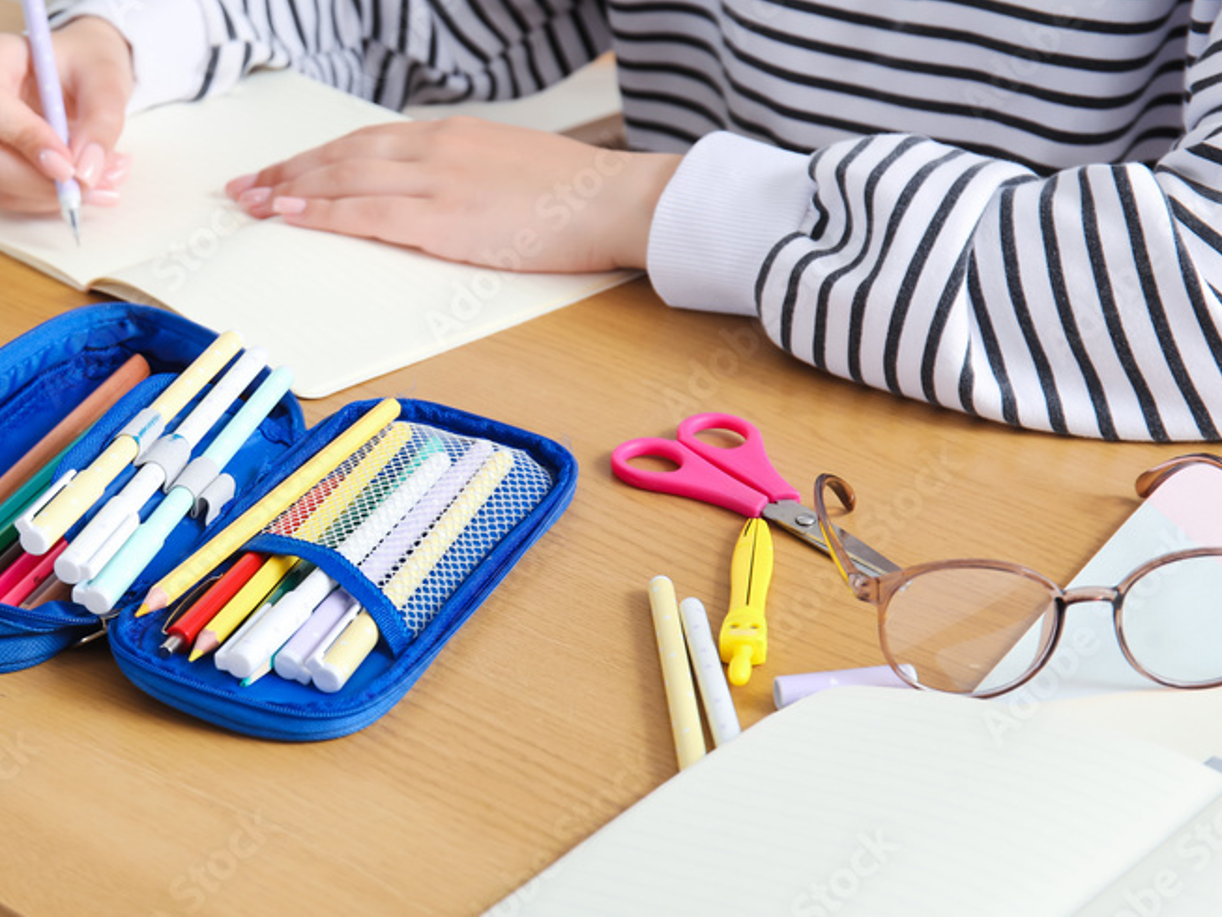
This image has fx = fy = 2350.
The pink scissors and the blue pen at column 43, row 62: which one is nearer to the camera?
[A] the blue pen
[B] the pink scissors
B
